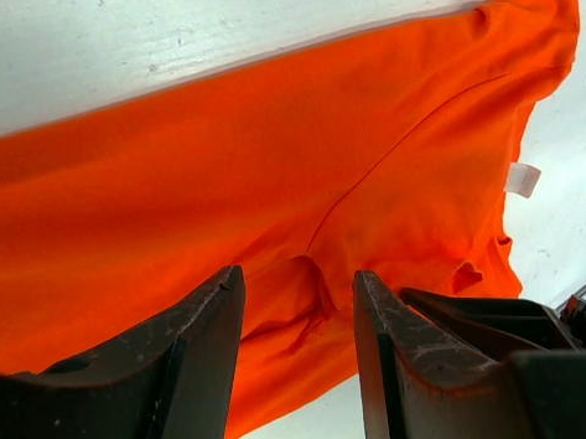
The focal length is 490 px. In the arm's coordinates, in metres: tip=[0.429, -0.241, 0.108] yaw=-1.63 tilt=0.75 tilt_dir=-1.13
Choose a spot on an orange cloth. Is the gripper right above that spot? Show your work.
Orange cloth: pixel (319, 164)
Spot straight below the gripper: (184, 189)
Error right in the image ≈ 0.070 m
Error up in the image ≈ -0.007 m (as if seen from straight overhead; perspective puts the point's pixel above the landing spot)
Image right, in the arm's axes = (cos(yaw), sin(yaw)) = (cos(-1.63), sin(-1.63)) = (-0.059, -0.998)
Image up, in the arm's axes = (-sin(yaw), cos(yaw)) = (0.998, -0.059)
Move = error right × image right + error up × image up = 0.070 × (-0.059, -0.998) + (-0.007) × (0.998, -0.059) = (-0.011, -0.069) m
Target = tip + move = (0.429, -0.241) + (-0.011, -0.069) = (0.418, -0.310) m
Length of the move = √((-0.011)² + (-0.069)²) = 0.070 m
Lined up (within 0.02 m)? 0.070 ≥ 0.02, so no
